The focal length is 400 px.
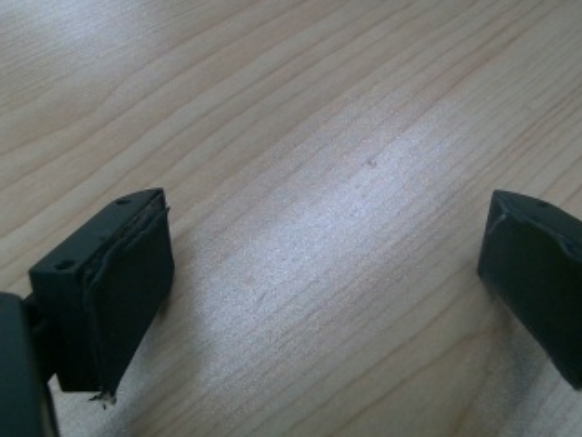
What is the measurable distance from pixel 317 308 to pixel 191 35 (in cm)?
10.4

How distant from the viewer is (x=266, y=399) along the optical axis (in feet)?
0.297

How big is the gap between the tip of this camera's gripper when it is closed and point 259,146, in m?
0.034

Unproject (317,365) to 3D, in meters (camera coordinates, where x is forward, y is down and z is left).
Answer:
(0.094, 0.035, -0.006)

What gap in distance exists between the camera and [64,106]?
0.126 metres

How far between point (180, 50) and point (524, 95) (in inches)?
4.60

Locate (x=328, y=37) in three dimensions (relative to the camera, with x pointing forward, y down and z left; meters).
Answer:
(0.139, -0.064, -0.013)

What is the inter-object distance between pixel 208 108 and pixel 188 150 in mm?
16

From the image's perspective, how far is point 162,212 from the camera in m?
0.089

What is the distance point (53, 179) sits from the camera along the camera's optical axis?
115 millimetres

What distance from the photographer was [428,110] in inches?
4.93

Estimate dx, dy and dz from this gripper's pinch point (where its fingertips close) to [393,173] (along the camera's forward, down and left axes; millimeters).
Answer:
(4, -15, -17)

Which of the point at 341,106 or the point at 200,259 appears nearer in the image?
the point at 200,259

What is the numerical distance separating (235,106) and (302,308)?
0.221ft

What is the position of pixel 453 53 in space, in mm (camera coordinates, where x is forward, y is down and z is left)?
(136, -58, -57)

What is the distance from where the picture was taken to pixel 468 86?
12.9cm

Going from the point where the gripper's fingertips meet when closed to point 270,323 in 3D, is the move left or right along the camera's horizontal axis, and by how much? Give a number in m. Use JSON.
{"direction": "left", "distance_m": 0.018}

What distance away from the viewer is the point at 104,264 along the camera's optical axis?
2.65 inches

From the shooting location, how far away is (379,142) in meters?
0.120

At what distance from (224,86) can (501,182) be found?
0.298ft

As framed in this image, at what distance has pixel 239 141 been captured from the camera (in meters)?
0.120

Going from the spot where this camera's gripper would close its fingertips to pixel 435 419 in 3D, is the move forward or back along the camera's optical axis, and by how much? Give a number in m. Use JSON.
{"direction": "back", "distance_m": 0.023}

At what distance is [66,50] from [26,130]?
0.111ft

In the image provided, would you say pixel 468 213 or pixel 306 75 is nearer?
pixel 468 213
